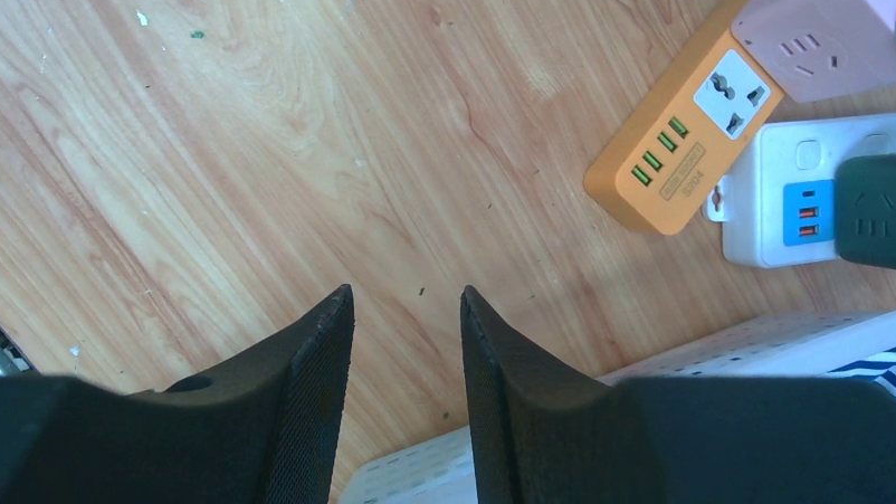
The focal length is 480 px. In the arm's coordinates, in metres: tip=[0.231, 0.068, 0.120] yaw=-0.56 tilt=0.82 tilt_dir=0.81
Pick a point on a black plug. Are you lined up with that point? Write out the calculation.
Black plug: pixel (869, 174)
Spot straight below the gripper: (374, 256)
Offset right in the picture ≈ 0.244 m
Offset up in the picture ≈ 0.042 m
Picture right, in the arm's axes = (cos(yaw), sin(yaw)) = (cos(-0.56), sin(-0.56)) = (0.847, -0.531)
Picture up, in the arm's axes = (-sin(yaw), cos(yaw)) = (0.531, 0.847)
Move = offset right × picture right + offset up × picture up = 0.244 × (0.847, -0.531) + 0.042 × (0.531, 0.847) = (0.229, -0.094) m
New position = tip + move = (0.231, 0.068) + (0.229, -0.094) = (0.460, -0.026) m
Length of the move = √(0.229² + (-0.094)²) = 0.248 m
Lined up (within 0.02 m)? 0.248 ≥ 0.02, so no
